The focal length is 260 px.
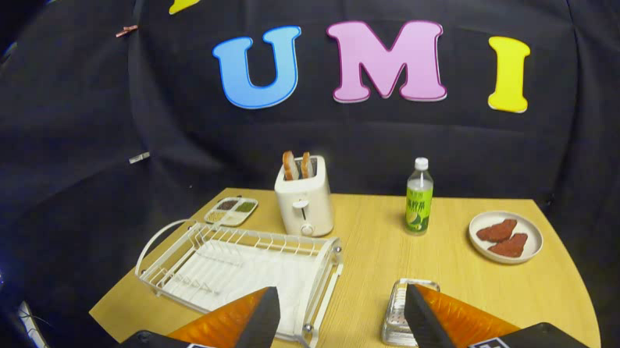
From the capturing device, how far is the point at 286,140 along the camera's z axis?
0.859m

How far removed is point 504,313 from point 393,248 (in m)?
0.301

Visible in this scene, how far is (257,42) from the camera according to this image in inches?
28.63

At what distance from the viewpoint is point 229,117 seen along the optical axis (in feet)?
2.857

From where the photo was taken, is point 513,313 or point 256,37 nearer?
point 513,313

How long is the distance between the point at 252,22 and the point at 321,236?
0.799 m

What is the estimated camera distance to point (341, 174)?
86.5cm

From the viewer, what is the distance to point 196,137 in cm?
94.4

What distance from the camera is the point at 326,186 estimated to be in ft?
2.022

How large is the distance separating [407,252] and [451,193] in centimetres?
41.8

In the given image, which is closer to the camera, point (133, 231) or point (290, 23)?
point (290, 23)

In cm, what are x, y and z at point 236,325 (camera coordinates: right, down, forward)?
(-3.5, 7.5, 9.1)

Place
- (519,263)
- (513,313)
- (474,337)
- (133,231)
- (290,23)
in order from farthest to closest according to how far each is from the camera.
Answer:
(133,231), (290,23), (519,263), (513,313), (474,337)

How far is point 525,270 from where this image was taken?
0.358m

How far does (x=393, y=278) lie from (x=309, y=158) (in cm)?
39.8

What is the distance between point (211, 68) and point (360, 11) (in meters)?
0.543

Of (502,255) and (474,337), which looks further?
(502,255)

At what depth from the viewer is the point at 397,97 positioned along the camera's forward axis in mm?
709

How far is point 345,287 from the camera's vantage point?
0.449m

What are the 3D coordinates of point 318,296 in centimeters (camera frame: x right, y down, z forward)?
(0.9, 25.6, 41.8)

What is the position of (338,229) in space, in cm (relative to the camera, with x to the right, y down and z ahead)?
(7.2, 16.3, 64.4)

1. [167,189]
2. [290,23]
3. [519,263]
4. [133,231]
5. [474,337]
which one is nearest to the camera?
[474,337]

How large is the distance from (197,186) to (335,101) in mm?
699
